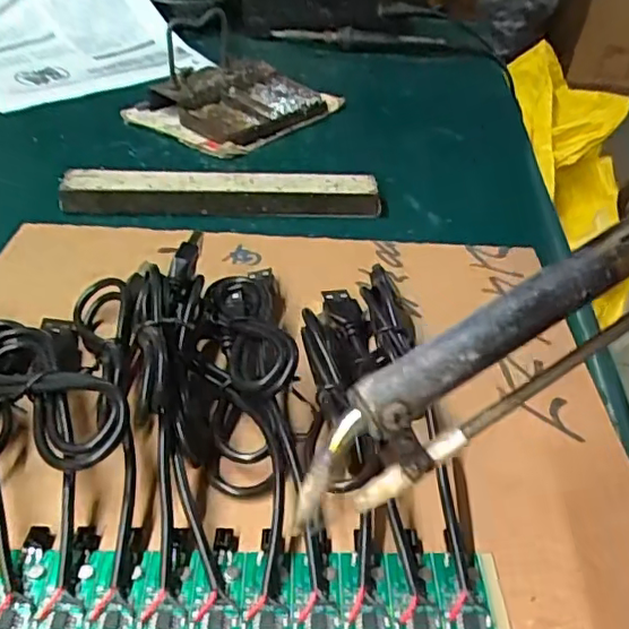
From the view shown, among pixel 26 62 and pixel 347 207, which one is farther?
pixel 26 62

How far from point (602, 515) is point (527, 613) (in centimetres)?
4.5

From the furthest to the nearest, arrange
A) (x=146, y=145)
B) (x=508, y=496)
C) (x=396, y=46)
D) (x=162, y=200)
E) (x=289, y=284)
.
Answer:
(x=396, y=46) > (x=146, y=145) > (x=162, y=200) > (x=289, y=284) > (x=508, y=496)

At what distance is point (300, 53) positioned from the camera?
26.59 inches

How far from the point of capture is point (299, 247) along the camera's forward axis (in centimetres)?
31.8

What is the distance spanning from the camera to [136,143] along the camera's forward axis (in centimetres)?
49.3

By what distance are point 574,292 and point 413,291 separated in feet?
0.49

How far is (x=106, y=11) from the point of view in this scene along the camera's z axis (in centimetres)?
66.2

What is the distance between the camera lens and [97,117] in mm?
514

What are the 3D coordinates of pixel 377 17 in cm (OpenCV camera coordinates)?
(6.8, -32.2, 69.5)

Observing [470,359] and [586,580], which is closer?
[470,359]

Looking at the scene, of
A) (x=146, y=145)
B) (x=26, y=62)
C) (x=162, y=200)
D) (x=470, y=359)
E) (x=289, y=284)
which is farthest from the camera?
(x=26, y=62)

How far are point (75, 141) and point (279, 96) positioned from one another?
177 millimetres

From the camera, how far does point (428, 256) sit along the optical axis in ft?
1.04

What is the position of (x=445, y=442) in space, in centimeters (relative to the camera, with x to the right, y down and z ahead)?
(3.1, 3.1, 15.3)

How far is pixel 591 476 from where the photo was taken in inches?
8.26

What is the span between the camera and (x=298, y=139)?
0.52 meters

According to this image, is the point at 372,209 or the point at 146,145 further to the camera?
the point at 146,145

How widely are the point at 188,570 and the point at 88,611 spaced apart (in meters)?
0.03

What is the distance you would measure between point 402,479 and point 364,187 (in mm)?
288

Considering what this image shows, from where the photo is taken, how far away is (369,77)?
24.85 inches

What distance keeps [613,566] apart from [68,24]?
68.8 centimetres

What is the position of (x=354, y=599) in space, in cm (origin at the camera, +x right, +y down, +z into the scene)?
(1.1, 7.7, 17.4)
